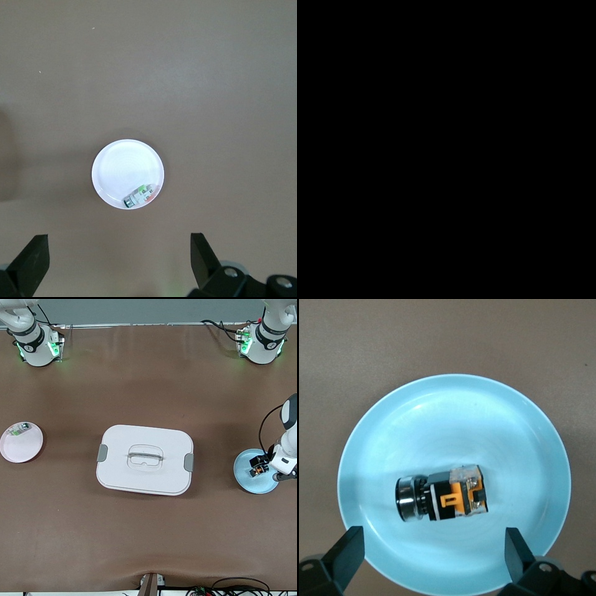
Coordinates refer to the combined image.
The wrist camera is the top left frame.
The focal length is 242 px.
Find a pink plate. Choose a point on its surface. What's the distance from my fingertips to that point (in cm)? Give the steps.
Where the fingertips would meet: at (119, 238), depth ≈ 16.4 cm
Pink plate: at (122, 163), depth ≈ 62.5 cm
Ahead = object depth − fingertip depth = 62.5 − 16.4 = 46.1 cm
Right of the fingertips ≈ -2.2 cm
Down from the fingertips ≈ -2.6 cm
Straight-line distance = √(ahead² + right² + down²) = √(46.1² + (-2.2)² + (-2.6)²) = 46.2 cm
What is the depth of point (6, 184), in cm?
63.6
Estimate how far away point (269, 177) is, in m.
0.63
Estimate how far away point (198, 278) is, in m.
0.13
